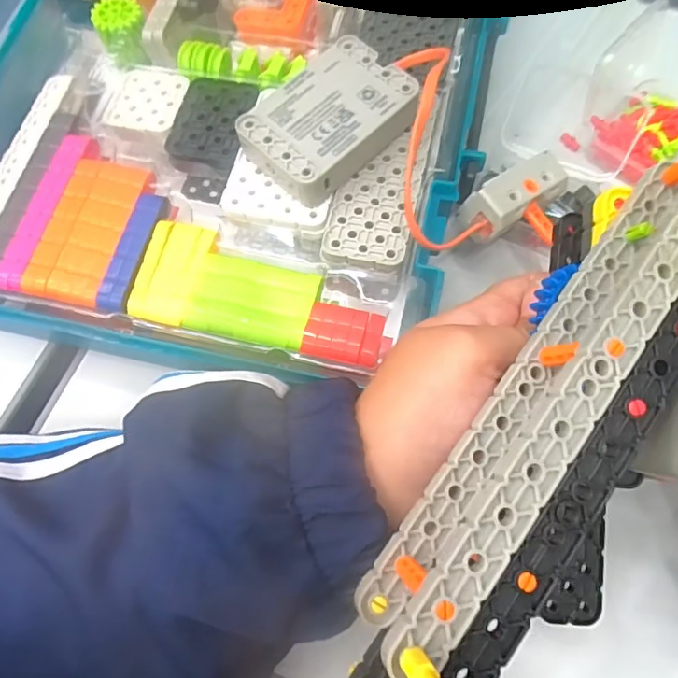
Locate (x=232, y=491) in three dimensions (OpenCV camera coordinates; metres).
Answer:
(-0.033, 0.047, 0.164)

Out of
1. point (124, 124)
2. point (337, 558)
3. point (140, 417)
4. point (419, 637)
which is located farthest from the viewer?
point (124, 124)

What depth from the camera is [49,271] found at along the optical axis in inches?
9.49

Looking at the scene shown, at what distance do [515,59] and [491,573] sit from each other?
311mm

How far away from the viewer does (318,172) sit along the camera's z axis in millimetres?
233

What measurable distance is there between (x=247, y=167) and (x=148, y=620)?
194 mm

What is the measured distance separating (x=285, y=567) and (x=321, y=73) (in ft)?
0.700

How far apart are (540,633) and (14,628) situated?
7.54 inches

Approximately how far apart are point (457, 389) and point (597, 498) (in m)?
0.051

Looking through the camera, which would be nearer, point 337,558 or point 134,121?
point 337,558

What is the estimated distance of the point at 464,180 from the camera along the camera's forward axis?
26.8 centimetres

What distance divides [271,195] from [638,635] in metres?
0.244

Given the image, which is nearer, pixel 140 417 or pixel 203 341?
pixel 140 417

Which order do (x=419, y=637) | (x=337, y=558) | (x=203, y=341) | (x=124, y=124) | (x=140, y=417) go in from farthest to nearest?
1. (x=124, y=124)
2. (x=203, y=341)
3. (x=140, y=417)
4. (x=337, y=558)
5. (x=419, y=637)

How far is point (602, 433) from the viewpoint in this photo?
132 mm

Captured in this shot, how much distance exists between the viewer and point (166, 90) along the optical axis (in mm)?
279

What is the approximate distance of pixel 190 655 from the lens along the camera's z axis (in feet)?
0.564

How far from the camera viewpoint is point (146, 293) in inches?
9.28

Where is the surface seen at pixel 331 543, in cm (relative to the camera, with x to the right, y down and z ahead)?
(-0.2, 6.4, 16.7)

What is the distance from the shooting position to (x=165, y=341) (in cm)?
23.2

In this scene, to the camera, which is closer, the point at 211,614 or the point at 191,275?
the point at 211,614

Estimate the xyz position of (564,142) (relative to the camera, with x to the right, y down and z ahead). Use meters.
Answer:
(0.133, -0.115, 0.315)

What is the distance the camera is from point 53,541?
0.174 m
